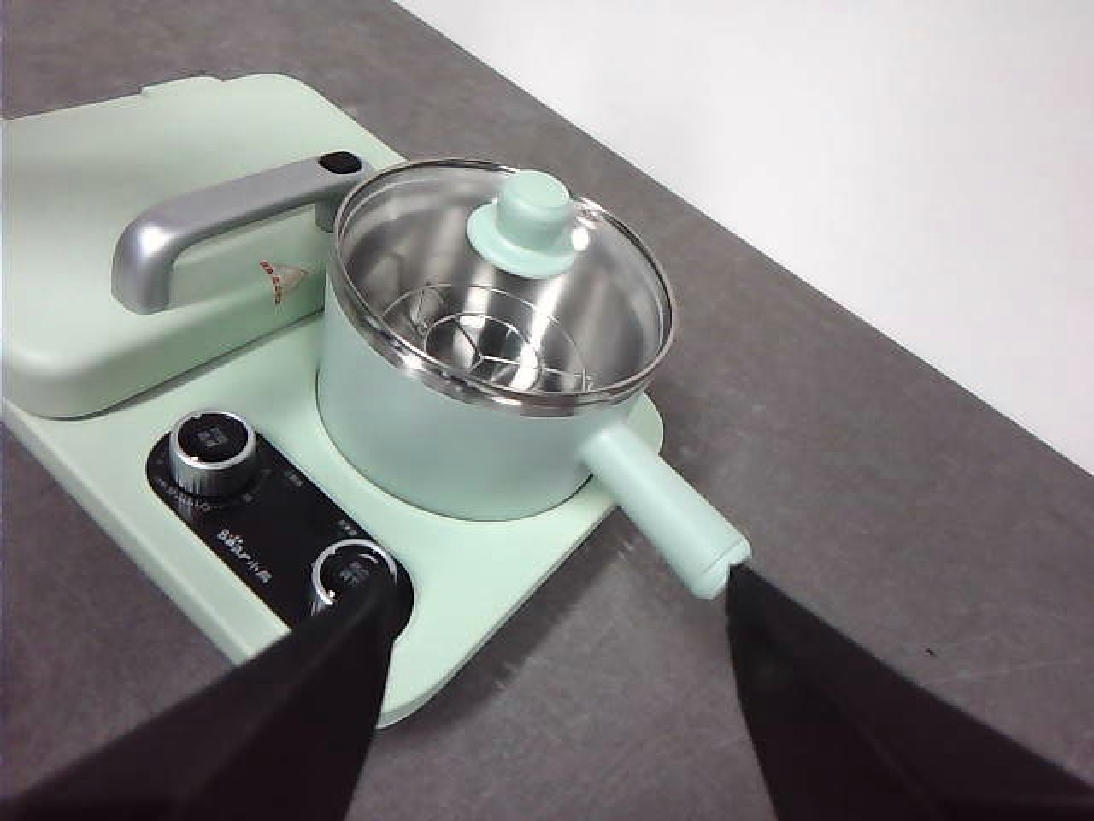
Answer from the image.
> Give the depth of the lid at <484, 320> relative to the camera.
I'd say 40.3 cm.
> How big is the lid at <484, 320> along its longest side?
15.2 cm, roughly.
